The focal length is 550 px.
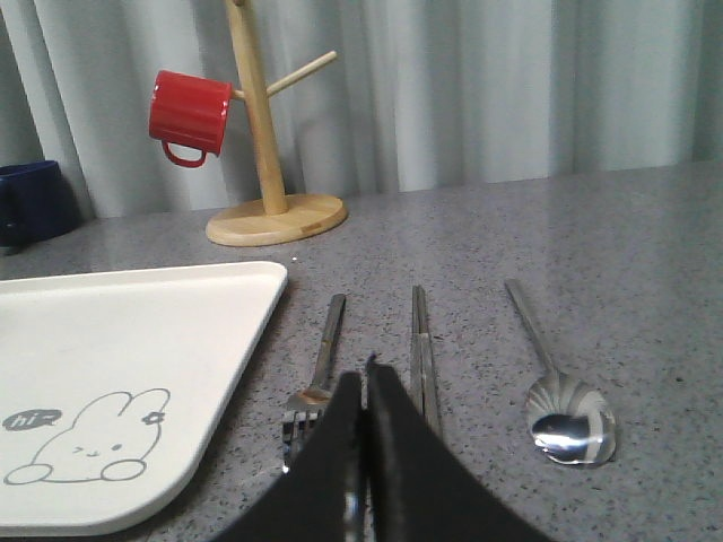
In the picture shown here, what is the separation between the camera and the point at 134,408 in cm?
30.0

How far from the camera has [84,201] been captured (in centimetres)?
70.3

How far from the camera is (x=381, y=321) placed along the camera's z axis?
1.194 ft

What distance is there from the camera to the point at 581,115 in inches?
24.94

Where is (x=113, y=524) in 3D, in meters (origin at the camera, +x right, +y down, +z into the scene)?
(-0.093, 0.101, 0.213)

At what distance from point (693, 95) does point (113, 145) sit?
666mm

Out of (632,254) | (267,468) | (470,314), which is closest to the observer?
(267,468)

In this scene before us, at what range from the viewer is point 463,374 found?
0.30 m

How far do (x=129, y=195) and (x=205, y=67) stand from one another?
0.20 meters

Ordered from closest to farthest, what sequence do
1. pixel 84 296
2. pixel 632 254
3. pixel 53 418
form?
pixel 53 418
pixel 632 254
pixel 84 296

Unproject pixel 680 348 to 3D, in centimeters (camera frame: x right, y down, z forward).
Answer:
(17.2, 4.8, 29.9)

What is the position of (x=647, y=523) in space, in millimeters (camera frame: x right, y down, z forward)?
(103, 95, 200)

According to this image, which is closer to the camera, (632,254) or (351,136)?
(632,254)

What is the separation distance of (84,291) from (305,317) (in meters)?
0.21

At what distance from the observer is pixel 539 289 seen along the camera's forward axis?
15.05 inches

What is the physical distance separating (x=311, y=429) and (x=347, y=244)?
27.3cm

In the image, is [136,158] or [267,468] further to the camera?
[136,158]

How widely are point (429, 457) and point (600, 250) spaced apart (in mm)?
400

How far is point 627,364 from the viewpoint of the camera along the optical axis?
29.1cm

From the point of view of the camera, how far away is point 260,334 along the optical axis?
34.4 cm

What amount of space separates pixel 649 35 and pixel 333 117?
34.3 centimetres

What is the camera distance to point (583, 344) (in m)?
0.31

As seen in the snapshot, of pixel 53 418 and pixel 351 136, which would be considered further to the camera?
pixel 351 136
